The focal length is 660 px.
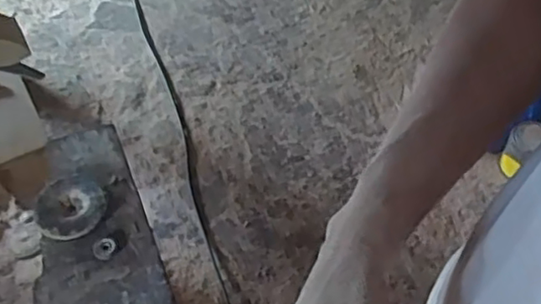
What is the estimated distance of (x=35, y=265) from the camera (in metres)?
1.659

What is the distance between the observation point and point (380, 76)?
1903 millimetres

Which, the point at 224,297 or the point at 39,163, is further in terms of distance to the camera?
the point at 224,297

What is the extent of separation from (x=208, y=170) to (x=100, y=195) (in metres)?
0.865

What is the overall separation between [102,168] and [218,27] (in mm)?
1169

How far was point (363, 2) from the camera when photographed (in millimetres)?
2102

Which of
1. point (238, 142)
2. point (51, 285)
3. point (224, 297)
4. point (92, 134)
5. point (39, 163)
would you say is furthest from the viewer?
point (238, 142)

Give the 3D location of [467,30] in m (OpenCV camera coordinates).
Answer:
(0.133, -0.082, 0.441)

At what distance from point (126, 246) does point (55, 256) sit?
8.9 cm

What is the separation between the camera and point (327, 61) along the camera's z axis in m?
1.948

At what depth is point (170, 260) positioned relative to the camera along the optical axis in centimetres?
161.4

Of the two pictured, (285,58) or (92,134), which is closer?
(92,134)

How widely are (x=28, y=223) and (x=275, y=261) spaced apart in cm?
64.9

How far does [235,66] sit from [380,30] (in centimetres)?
46.3

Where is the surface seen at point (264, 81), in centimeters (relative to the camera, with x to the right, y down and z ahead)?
(-1.6, -20.1, 190.9)

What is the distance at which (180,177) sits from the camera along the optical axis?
1.763 metres

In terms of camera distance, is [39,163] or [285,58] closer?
[39,163]

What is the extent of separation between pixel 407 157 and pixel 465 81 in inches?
2.67

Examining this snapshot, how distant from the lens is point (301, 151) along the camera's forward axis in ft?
5.807

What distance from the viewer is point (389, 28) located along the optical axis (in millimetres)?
2035

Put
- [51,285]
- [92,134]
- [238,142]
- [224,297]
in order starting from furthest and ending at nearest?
[238,142], [224,297], [92,134], [51,285]

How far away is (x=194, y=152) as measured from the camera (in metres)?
1.808

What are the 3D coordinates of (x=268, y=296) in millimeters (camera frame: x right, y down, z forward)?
(-4, 333, 1524)
